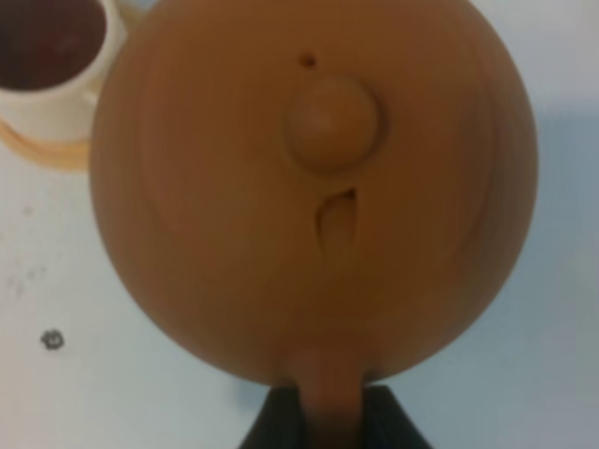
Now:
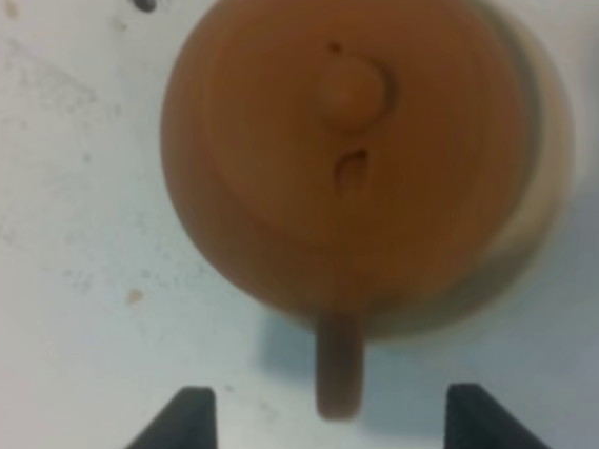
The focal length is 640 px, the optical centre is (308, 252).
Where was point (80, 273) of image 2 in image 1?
out of view
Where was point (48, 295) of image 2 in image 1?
out of view
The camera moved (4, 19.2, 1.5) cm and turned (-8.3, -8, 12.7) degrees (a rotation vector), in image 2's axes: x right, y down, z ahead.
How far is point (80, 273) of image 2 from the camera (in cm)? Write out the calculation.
In image 1: out of view, so can't triangulate
Depth by eye ≈ 21.0 cm
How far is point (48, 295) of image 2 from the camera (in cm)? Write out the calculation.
In image 1: out of view, so can't triangulate
Depth by eye ≈ 21.1 cm
